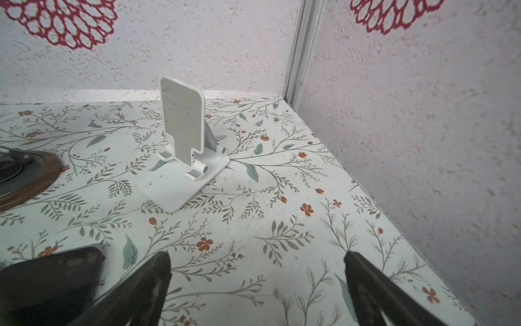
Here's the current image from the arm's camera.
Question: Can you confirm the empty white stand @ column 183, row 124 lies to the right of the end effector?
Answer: No.

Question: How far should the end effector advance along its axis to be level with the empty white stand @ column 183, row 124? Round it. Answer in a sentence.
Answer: The forward distance from the fingertips along the approach axis to the empty white stand @ column 183, row 124 is 14 cm.

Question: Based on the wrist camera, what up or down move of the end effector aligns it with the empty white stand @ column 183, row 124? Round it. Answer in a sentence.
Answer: To bring the jaws onto the empty white stand @ column 183, row 124 vertically in the wrist view, the gripper should travel 3 cm up.

